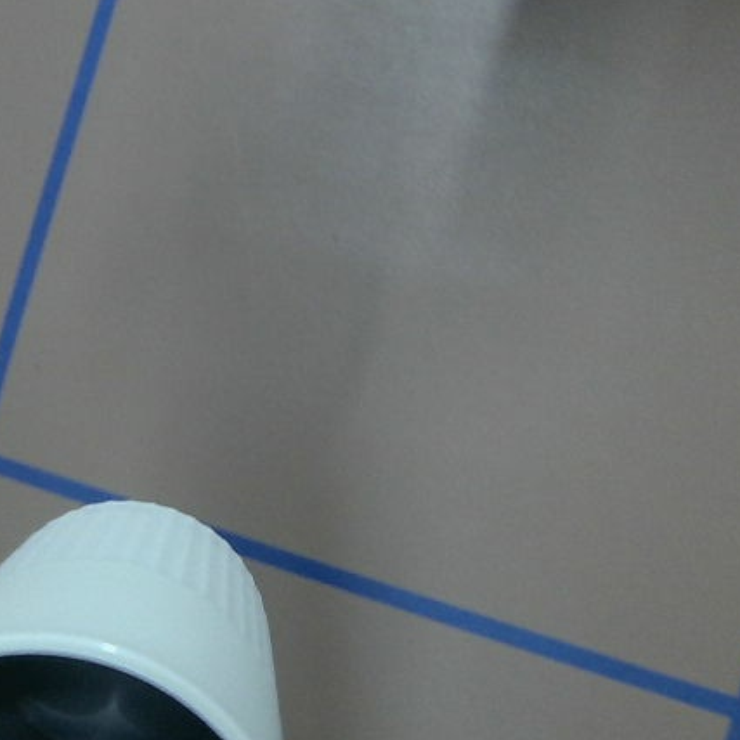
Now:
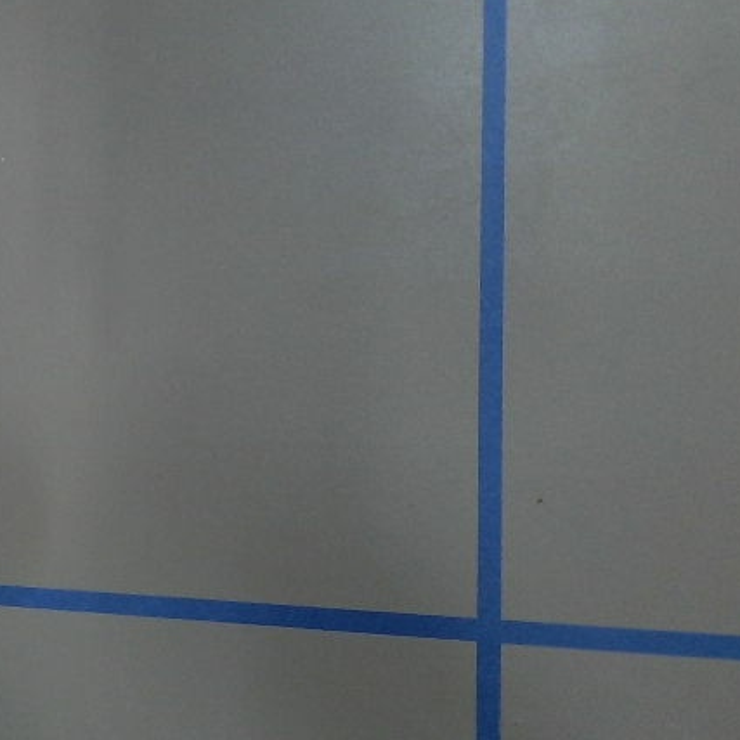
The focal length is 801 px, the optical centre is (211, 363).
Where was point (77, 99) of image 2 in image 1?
out of view
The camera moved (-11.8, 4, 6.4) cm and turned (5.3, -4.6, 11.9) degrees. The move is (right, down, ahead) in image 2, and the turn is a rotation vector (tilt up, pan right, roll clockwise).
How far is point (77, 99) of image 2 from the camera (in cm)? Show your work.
Match in image 1: out of view, so can't triangulate
Depth ≈ 40.8 cm
